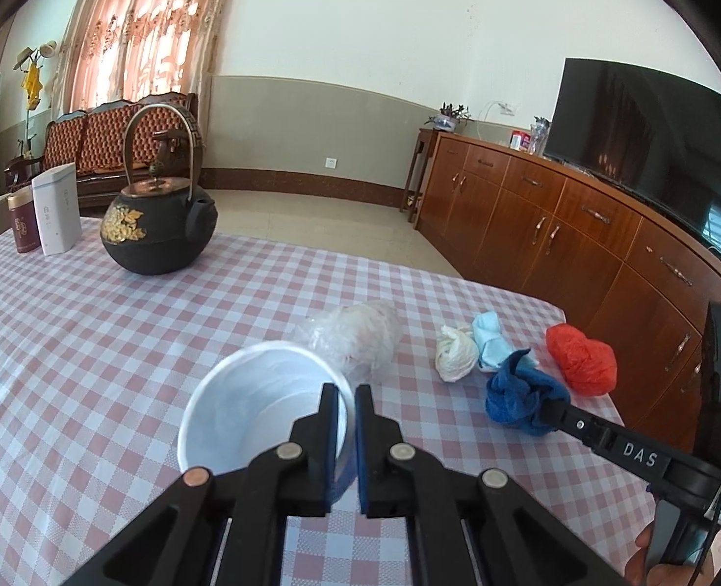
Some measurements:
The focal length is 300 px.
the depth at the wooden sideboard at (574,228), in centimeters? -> Around 91cm.
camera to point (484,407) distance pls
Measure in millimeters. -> Estimated at 222mm.
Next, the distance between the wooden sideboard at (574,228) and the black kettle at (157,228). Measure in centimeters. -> I get 123cm.
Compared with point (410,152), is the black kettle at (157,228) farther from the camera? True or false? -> False
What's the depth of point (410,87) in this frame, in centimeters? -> 210cm.
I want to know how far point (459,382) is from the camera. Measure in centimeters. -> It's about 24cm away.
